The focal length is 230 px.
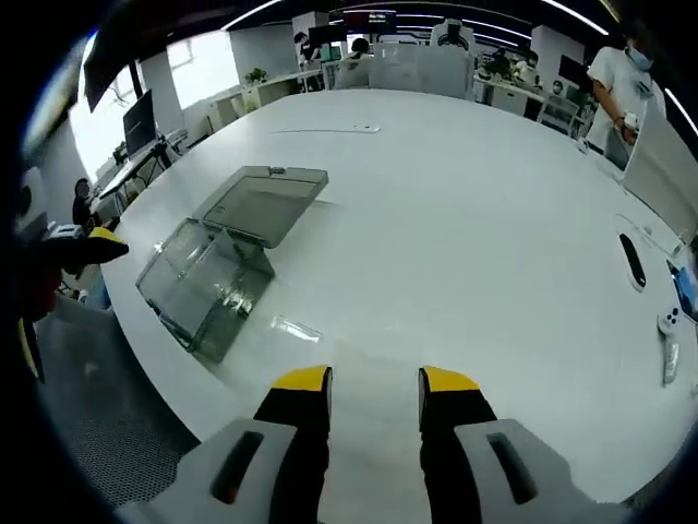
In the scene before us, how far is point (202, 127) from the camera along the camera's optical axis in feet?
10.300

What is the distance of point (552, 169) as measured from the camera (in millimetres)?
358

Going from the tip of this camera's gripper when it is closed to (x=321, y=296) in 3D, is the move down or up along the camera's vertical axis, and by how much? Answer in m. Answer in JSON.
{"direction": "up", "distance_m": 0.028}

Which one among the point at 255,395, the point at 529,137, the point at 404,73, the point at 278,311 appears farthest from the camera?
the point at 404,73

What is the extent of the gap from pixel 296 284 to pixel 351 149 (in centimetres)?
30.0

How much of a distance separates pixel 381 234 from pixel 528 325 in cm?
18.0

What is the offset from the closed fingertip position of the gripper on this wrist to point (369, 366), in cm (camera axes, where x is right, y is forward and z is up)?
(-1.0, 3.9, -2.2)

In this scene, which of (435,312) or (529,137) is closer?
(435,312)

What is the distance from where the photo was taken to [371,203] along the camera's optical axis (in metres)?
0.285

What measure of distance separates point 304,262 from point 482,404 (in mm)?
206

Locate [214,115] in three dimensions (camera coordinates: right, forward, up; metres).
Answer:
(-2.994, 3.034, 2.969)

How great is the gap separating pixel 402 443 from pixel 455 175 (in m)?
0.352

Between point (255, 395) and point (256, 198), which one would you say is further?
point (256, 198)

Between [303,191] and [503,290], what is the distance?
24.3 cm

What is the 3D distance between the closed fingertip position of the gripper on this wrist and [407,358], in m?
0.048

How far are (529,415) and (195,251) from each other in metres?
0.372

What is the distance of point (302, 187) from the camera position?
26.1cm

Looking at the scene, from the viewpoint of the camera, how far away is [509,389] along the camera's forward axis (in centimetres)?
14.0

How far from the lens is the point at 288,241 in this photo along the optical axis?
0.254 meters

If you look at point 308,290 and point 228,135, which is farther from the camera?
point 228,135

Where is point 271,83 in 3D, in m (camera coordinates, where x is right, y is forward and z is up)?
(-1.629, 2.735, 3.108)

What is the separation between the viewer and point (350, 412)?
14.5 centimetres

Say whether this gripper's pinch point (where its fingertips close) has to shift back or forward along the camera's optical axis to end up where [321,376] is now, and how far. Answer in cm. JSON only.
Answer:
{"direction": "back", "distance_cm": 3.9}

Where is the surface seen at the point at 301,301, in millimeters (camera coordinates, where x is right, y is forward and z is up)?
(-60, 205, -33)

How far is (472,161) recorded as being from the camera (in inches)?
13.98

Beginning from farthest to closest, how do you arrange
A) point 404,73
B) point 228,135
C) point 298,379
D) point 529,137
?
point 404,73
point 228,135
point 529,137
point 298,379

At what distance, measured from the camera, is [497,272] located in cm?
21.0
